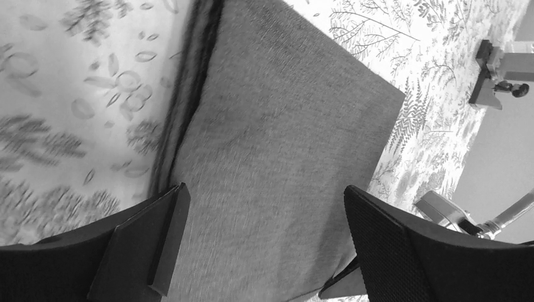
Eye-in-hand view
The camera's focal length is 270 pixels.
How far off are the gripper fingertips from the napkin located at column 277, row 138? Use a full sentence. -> The separation between the fingertips and the napkin located at column 277, row 138 measures 2.3 in.
